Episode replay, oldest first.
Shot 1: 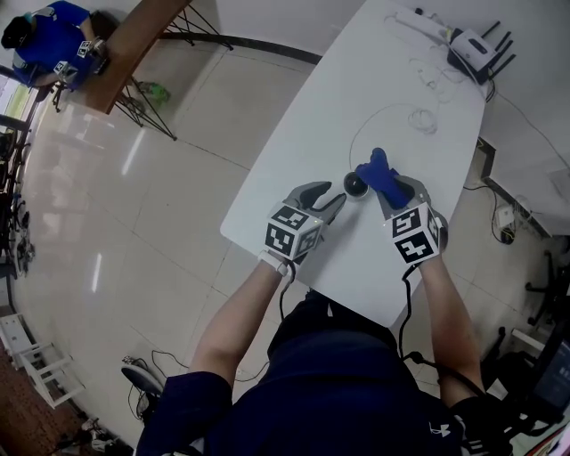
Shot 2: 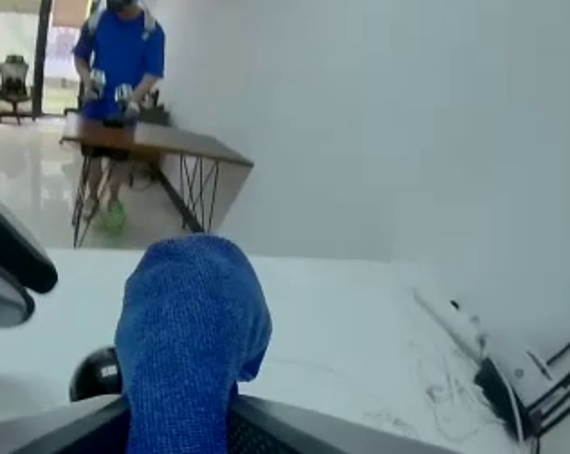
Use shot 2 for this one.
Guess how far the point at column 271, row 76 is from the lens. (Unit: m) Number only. 1.43
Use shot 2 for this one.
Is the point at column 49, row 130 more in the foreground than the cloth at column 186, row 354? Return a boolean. False
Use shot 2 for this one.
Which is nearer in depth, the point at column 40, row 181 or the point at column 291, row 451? point at column 291, row 451
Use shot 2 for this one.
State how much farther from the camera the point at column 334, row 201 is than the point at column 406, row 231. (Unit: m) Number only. 0.21
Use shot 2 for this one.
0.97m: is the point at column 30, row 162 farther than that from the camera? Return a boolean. True
